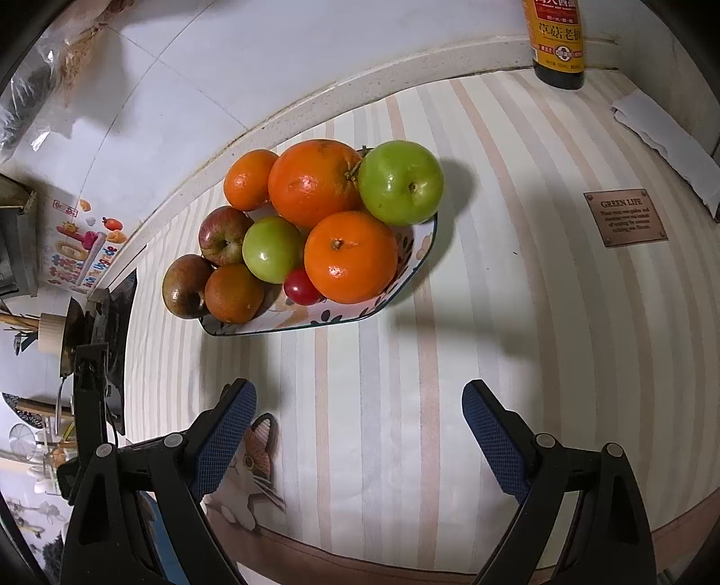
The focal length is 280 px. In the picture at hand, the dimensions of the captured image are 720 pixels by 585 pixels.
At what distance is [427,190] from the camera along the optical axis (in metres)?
0.140

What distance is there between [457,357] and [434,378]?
0.020 metres

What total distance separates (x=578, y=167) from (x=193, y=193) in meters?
0.543

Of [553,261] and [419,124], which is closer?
[553,261]

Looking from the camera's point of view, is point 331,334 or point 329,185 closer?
point 329,185

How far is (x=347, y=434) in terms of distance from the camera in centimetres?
18.8

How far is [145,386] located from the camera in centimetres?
36.0

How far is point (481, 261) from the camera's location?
6.96 inches

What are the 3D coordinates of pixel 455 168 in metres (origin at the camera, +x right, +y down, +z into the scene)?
(0.081, -0.116, 0.203)

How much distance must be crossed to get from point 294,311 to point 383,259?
95 mm

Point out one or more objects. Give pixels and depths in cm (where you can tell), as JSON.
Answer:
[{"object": "dark sauce bottle", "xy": [558, 42]}, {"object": "patterned fruit plate", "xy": [380, 302], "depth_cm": 17.4}, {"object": "folded white cloth", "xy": [661, 138]}]

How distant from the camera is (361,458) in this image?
0.178 m

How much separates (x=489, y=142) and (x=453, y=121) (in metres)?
0.048

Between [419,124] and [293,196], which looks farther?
[419,124]

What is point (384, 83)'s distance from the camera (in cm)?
24.9

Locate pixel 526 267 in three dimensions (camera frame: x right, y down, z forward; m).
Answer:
(0.112, -0.026, 0.161)

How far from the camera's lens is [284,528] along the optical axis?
0.187 meters

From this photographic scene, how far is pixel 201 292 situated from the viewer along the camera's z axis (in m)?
0.226
